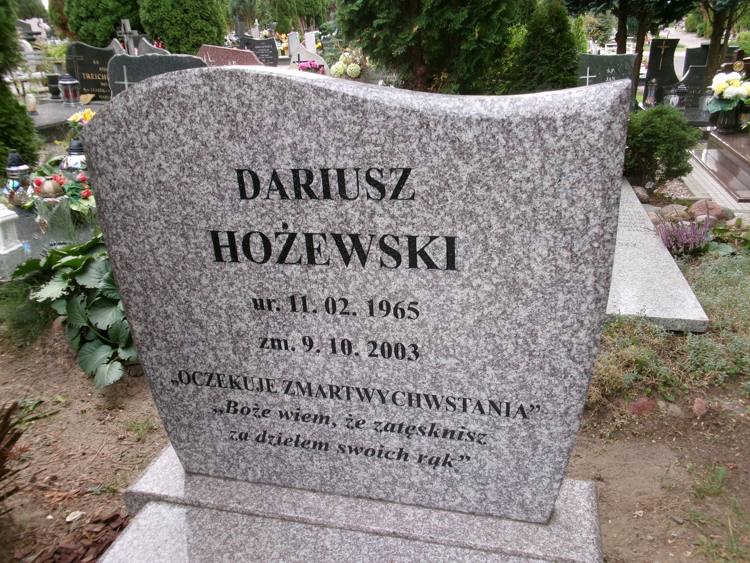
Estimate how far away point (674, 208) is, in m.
3.280
